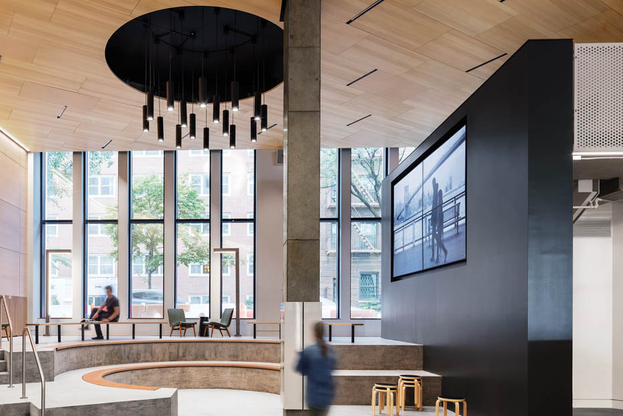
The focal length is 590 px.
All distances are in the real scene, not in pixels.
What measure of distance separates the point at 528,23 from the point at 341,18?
2.47 metres

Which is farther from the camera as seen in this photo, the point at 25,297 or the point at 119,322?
the point at 25,297

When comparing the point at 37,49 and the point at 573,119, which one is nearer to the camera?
the point at 573,119

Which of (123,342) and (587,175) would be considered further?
(123,342)

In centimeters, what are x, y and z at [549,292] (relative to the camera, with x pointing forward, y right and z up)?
(640, 251, -89)

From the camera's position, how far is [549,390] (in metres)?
6.27

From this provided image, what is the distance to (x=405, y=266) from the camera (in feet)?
39.6

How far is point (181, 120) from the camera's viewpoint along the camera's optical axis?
30.9ft

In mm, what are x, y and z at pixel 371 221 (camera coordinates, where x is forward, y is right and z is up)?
(16695, 1652, -381)

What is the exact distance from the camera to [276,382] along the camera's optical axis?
10377 millimetres

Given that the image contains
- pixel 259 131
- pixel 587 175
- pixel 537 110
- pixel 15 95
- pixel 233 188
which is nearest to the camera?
pixel 537 110

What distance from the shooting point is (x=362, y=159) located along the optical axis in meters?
16.8

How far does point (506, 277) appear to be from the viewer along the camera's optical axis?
6911mm

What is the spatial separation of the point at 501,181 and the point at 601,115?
1301 mm

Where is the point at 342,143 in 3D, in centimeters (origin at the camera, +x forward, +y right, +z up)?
(1409, 72, 153)

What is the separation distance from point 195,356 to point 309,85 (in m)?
6.71

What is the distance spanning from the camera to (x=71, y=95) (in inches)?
422

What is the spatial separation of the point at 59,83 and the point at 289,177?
17.2 feet

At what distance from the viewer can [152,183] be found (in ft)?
53.8

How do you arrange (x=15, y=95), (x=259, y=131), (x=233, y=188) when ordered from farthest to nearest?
(x=233, y=188)
(x=259, y=131)
(x=15, y=95)

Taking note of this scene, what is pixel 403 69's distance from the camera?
9530mm

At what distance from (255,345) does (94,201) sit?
718cm

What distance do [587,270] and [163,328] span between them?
34.9 ft
